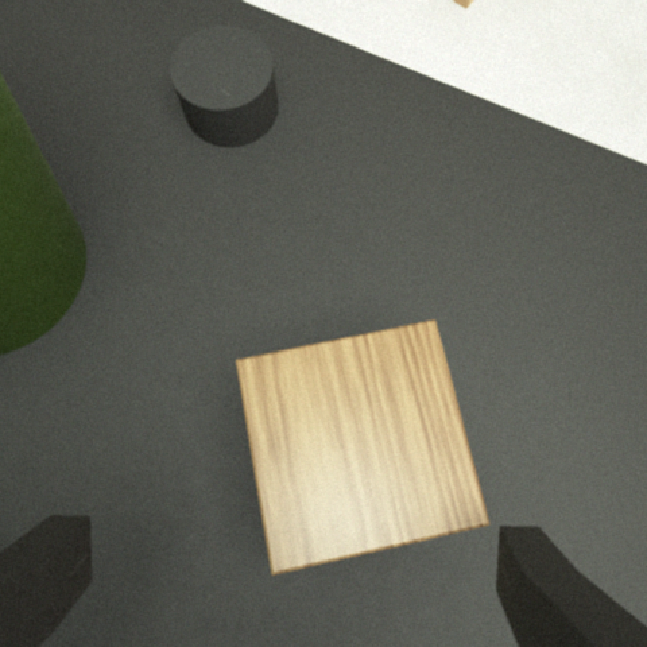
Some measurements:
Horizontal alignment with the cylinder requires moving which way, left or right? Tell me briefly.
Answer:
left
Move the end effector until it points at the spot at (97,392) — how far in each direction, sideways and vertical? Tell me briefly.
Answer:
You'd go 3in to the left and 1in up.
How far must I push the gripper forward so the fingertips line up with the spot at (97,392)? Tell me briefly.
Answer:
About 3in.
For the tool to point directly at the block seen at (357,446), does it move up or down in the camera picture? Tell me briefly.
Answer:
Nudge it up.
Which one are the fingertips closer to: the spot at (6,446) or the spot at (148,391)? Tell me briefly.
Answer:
The spot at (148,391) is nearer.
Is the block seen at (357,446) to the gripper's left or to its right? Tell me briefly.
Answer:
The answer is right.
